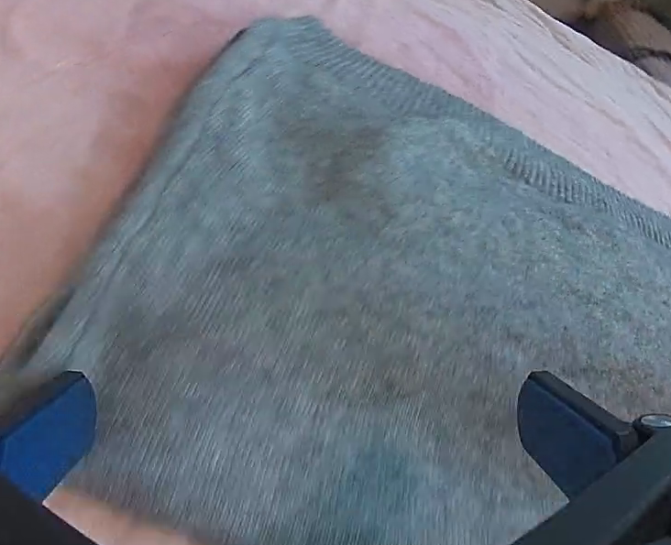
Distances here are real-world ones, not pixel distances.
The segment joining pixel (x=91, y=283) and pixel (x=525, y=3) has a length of 25.1 in.
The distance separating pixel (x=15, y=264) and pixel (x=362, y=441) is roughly 4.1 in.
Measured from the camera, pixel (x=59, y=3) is 10.6 in away.
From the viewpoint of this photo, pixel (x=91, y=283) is 6.7 in away.
